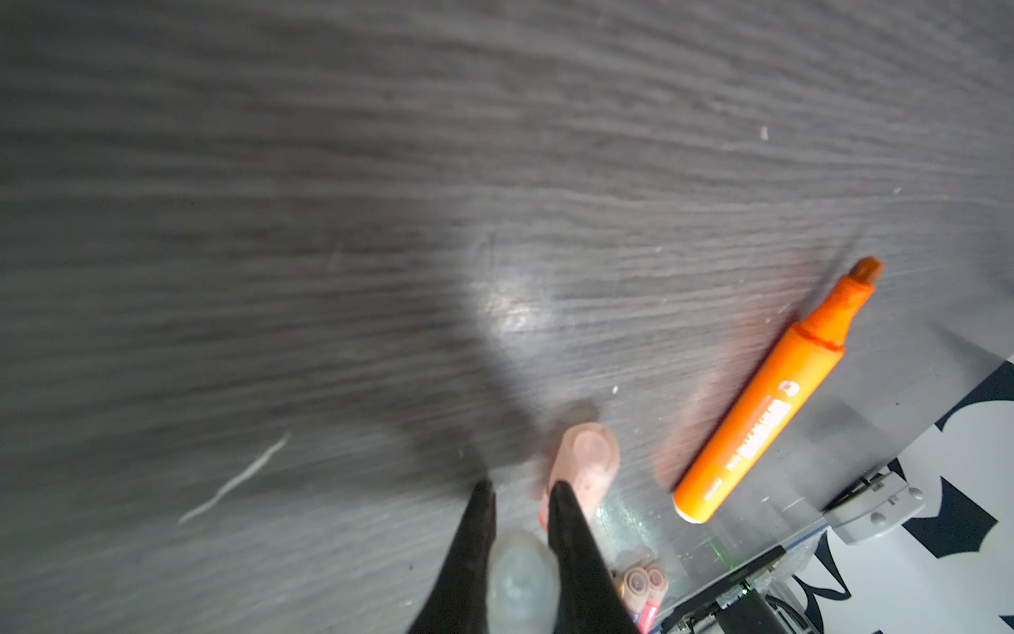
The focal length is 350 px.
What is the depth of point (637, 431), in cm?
11.6
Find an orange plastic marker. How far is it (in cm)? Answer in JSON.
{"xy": [808, 353], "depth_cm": 10.8}
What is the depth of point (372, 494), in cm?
8.0
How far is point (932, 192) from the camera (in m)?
0.107
